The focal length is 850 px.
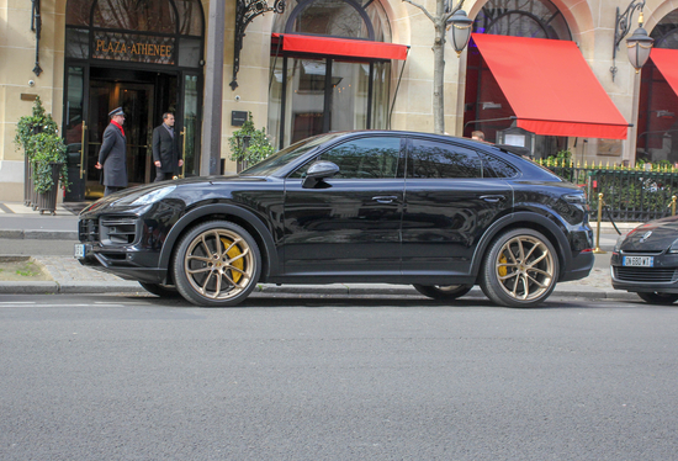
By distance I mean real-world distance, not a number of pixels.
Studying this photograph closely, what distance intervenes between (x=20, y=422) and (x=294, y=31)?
16.1m

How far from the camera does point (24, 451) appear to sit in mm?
3674

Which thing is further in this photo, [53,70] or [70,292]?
[53,70]

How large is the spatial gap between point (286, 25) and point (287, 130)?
7.68 ft

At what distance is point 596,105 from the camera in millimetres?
19312

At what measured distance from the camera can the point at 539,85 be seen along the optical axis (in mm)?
19138

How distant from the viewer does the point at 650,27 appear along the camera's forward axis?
21529 millimetres

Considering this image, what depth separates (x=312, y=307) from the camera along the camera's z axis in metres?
7.91

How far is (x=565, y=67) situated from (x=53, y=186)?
11913mm

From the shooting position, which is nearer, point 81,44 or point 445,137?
point 445,137

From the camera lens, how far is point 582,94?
19.5 metres

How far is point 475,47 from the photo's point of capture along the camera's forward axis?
20741 mm

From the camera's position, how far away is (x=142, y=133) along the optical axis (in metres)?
20.0

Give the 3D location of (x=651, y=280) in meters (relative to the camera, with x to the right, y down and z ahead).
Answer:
(3.41, 0.54, 9.28)

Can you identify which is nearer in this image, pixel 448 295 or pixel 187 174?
pixel 448 295

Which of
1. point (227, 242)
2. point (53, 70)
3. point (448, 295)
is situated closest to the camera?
point (227, 242)

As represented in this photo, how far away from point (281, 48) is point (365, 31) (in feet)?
7.98

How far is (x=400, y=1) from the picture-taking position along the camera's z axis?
19603mm

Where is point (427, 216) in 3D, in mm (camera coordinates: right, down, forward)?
(807, -130, 7811)

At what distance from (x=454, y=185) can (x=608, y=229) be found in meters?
11.9

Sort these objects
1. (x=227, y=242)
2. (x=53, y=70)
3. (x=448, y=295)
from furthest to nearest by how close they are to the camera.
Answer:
1. (x=53, y=70)
2. (x=448, y=295)
3. (x=227, y=242)

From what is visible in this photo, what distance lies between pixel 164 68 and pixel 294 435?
15.7 m

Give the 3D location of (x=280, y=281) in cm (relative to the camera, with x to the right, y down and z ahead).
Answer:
(-52, 45, 754)
